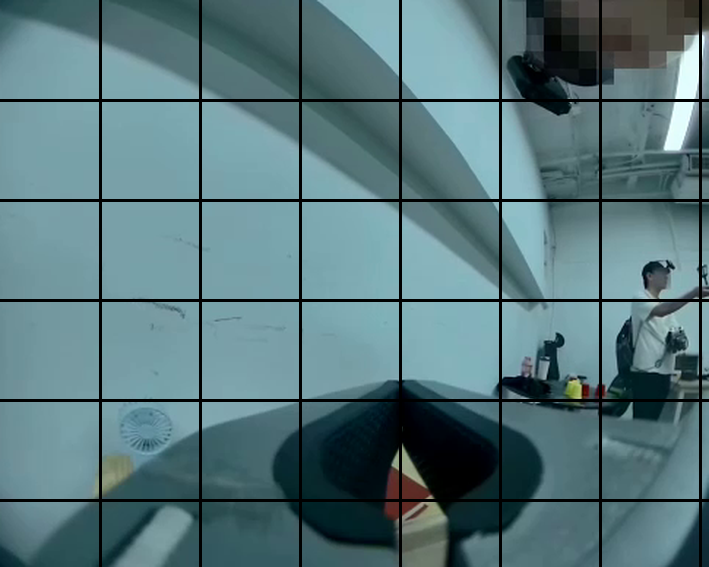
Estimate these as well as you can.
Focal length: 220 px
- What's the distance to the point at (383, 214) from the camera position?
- 20.7 inches
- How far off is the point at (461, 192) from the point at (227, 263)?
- 26.3 inches
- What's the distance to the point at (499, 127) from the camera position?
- 28.2 inches
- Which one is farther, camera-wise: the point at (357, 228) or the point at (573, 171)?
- the point at (573, 171)
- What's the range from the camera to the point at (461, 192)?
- 24.4 inches
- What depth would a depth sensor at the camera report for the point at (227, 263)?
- 12.7 inches
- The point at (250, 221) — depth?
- 13.4 inches
